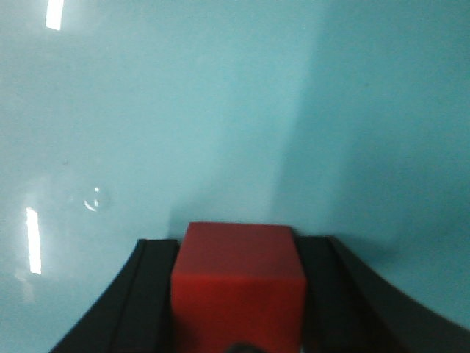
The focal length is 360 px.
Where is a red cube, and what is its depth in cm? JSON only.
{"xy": [239, 282], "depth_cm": 8.8}
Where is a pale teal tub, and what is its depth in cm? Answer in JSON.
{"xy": [184, 110], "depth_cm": 12.4}
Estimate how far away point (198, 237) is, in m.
0.110
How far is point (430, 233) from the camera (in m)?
0.129
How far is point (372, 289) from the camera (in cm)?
8.5
